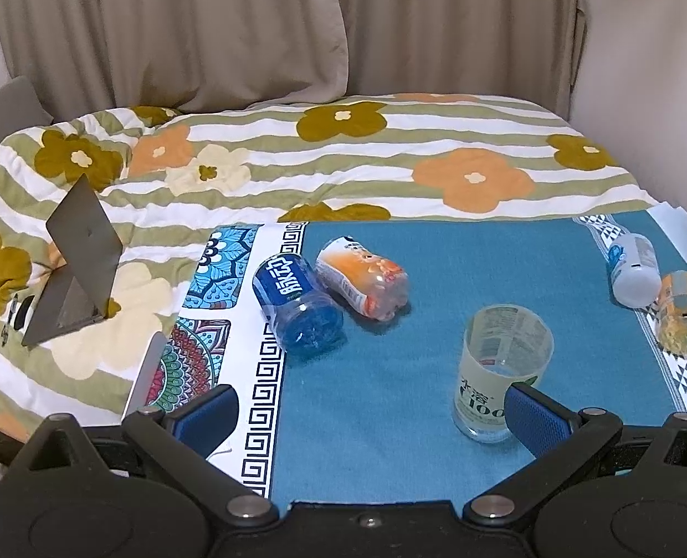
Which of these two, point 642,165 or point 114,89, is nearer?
point 642,165

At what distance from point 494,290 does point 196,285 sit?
0.343 m

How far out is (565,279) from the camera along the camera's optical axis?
0.439 meters

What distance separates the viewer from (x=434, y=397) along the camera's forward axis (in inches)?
13.79

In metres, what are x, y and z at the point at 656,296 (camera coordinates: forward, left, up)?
(0.372, -0.355, -0.017)

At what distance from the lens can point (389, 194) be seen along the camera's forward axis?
0.912 meters

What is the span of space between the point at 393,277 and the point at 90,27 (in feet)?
5.194

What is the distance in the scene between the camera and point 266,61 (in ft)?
4.315

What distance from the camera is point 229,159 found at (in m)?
1.104

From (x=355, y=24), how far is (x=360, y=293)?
1.290 metres

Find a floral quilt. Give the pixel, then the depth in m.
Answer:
(324, 158), 1.041 m

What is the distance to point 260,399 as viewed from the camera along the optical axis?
0.360 metres

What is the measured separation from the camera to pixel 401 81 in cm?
143.2

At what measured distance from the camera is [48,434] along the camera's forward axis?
0.244 ft

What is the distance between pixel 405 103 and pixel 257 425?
114.6cm

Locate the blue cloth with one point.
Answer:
(418, 285)

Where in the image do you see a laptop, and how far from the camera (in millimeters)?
[75,269], 621 millimeters

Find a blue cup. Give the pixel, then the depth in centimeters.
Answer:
[300, 305], 35.9 centimeters

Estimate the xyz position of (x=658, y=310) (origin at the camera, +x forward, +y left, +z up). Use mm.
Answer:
(368, -355, -32)
